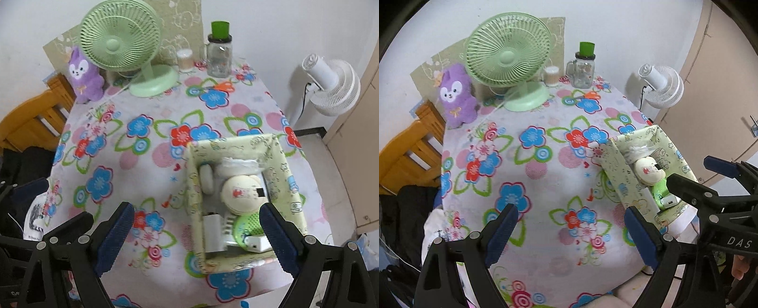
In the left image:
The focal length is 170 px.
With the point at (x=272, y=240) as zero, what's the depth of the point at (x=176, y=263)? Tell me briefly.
I'd say 0.173 meters.
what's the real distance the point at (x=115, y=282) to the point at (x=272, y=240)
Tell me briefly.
I get 0.328 meters.
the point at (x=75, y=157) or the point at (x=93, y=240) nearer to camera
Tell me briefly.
The point at (x=93, y=240) is nearer.
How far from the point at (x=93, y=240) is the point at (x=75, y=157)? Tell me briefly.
About 0.452 meters.
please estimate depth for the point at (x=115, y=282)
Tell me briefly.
0.243 meters or so.
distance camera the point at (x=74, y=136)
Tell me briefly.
About 0.457 meters.
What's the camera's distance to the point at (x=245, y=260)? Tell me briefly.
It's roughly 0.177 meters from the lens.
